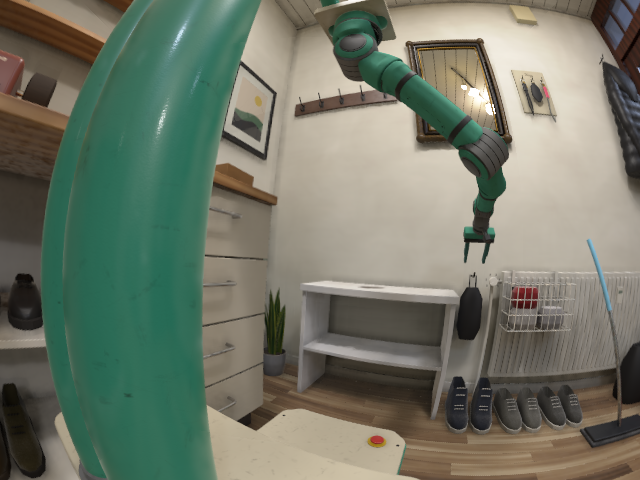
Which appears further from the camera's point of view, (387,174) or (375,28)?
(387,174)

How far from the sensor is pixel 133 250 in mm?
61

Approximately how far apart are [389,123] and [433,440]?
1573 millimetres

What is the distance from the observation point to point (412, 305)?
122.6 cm

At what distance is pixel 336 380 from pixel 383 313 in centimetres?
45.6

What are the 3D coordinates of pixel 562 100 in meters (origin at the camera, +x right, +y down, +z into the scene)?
(1.454, -0.837, 0.895)

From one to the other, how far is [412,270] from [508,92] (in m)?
1.217

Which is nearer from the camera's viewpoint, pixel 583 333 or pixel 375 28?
pixel 375 28

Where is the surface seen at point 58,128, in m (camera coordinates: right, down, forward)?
(-0.418, -0.178, 0.233)

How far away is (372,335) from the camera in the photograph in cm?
129.5

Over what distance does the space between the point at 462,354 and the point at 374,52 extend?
1.330m

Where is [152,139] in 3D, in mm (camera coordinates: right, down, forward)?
(-51, -31, 64)

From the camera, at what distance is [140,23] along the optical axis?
0.062 meters

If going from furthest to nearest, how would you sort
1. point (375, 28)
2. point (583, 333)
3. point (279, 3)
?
point (279, 3) → point (583, 333) → point (375, 28)

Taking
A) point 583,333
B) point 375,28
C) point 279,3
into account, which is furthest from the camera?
point 279,3

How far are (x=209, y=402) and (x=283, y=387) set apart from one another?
665mm

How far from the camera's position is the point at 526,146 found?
101.8cm

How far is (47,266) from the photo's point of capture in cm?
11.2

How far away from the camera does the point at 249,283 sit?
2.446ft

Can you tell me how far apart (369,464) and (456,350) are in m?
0.912

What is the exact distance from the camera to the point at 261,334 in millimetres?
797

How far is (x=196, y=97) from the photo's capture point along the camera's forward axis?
0.074 m
